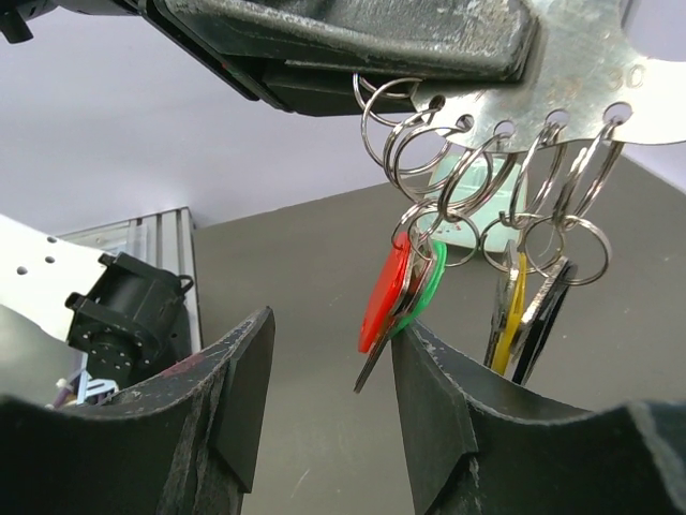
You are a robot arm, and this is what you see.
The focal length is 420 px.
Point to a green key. (426, 281)
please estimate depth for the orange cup no orange cup in this image
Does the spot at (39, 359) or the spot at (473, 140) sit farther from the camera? the spot at (39, 359)
